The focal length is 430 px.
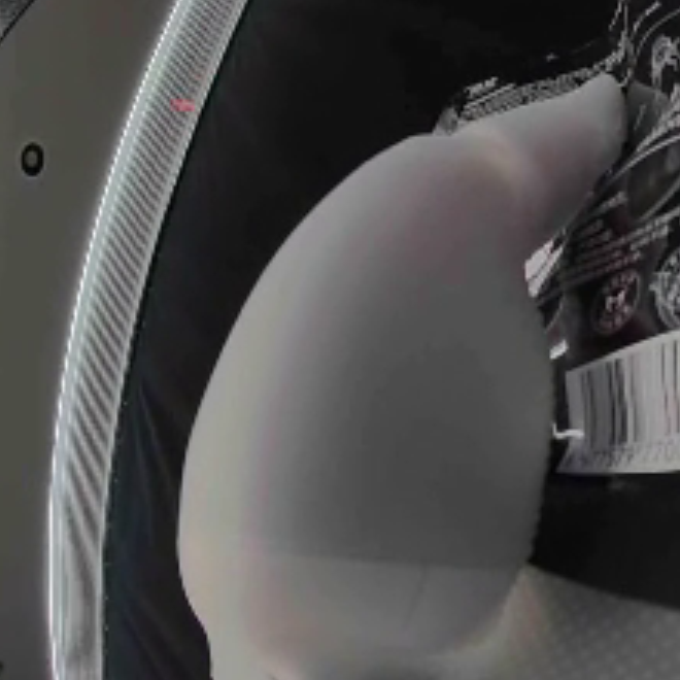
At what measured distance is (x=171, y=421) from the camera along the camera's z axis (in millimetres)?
1282

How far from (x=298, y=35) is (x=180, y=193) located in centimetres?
58.3

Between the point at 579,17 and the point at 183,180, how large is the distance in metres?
1.26

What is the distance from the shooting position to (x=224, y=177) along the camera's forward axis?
122.9 cm

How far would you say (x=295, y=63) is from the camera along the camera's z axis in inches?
42.99

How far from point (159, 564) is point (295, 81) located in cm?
122.3

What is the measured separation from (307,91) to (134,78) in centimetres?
62.2

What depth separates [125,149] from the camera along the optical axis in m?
1.27

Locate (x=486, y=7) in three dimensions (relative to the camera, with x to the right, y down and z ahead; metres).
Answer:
(0.274, -0.546, 0.707)

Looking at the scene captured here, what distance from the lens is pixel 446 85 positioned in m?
0.75

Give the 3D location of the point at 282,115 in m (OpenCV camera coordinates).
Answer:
(-0.175, -0.469, 1.090)

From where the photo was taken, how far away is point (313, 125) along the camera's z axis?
3.292 feet

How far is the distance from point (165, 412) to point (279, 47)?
3.063 feet

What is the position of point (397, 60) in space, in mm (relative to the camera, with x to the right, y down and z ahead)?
(105, -497, 850)

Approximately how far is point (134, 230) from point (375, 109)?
3.037ft

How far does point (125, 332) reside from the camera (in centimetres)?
145.3

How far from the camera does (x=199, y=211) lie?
1292mm

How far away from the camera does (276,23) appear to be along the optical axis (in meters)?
1.19

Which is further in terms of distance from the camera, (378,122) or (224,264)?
(224,264)

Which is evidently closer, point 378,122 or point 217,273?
point 378,122
